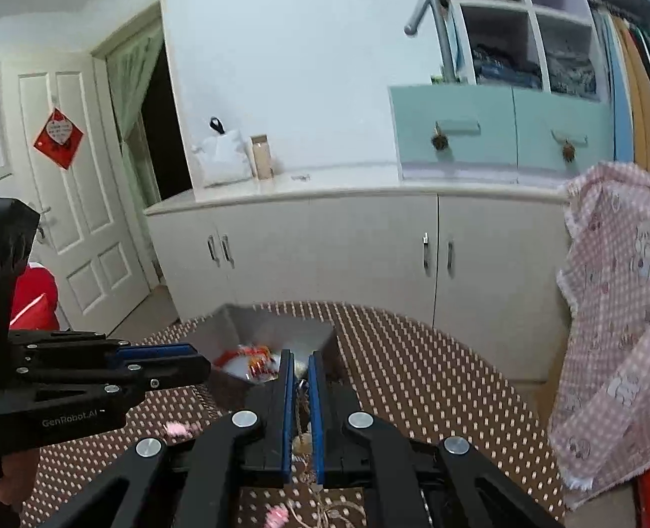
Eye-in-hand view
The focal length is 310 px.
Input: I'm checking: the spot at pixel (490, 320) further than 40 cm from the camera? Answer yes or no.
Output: yes
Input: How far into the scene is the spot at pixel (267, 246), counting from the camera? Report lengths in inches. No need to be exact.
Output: ~40 in
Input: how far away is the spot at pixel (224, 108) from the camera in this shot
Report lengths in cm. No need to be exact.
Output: ~130 cm
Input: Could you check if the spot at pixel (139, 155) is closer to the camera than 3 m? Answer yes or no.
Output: yes
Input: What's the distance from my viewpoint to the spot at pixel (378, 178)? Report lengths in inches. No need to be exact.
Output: ~37 in
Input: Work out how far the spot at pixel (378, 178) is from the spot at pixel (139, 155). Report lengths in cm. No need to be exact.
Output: ~200 cm
